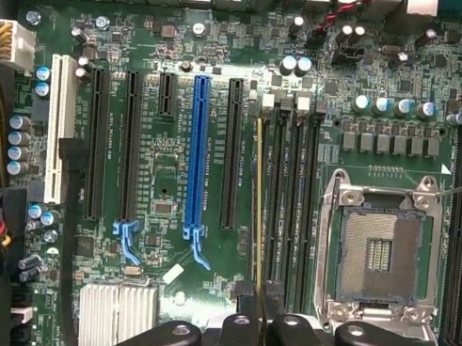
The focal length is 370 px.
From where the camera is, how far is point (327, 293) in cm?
22.6

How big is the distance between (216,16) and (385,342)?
0.653ft

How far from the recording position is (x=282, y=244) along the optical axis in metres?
0.226

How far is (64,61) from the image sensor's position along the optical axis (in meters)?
0.212

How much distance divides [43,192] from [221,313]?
0.132 m

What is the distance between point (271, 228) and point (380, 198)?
7.0 cm

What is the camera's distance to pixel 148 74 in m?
0.227

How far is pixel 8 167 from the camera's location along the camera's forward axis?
218 millimetres

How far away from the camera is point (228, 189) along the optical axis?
223 mm

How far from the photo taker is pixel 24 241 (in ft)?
0.741

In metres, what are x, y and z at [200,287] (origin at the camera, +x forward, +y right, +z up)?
(0.228, -0.019, -0.071)

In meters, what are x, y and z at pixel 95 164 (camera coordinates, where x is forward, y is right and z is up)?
(0.219, -0.080, 0.005)

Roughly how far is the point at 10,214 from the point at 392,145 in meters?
0.226

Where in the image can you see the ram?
(259, 224)

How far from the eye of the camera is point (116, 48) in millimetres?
227

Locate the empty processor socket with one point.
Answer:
(379, 252)
